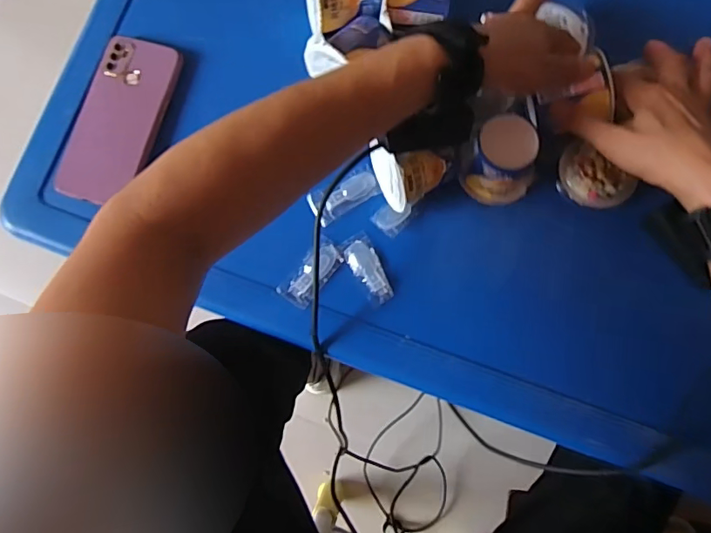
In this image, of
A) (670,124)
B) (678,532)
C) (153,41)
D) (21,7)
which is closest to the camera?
(670,124)

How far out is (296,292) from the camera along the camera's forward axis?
0.444 metres

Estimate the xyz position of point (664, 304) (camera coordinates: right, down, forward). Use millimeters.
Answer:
(255, 31, 398)

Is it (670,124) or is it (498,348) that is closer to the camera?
(670,124)

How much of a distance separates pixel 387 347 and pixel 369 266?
0.074 m

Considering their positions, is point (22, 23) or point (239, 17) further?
point (22, 23)

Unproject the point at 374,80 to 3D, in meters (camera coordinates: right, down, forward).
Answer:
(0.011, -0.111, 0.292)

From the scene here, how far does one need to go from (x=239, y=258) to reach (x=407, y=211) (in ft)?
0.535

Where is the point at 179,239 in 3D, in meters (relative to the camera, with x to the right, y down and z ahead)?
(-0.094, -0.015, 0.266)

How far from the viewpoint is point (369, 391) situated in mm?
889

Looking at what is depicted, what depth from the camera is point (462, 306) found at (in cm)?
43.4

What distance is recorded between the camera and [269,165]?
286 millimetres

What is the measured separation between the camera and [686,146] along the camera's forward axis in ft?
1.077

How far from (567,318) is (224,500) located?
1.228ft

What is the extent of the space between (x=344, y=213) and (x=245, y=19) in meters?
0.262

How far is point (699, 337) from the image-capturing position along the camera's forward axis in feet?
1.273

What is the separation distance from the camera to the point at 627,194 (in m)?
0.417

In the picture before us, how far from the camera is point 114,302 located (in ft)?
0.832

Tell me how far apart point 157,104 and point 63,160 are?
0.108 m

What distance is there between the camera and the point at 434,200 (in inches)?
17.52

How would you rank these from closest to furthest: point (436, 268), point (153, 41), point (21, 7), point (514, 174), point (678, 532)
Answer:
1. point (514, 174)
2. point (436, 268)
3. point (153, 41)
4. point (678, 532)
5. point (21, 7)

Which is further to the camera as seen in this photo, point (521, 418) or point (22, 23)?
point (22, 23)

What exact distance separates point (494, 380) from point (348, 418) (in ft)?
1.631
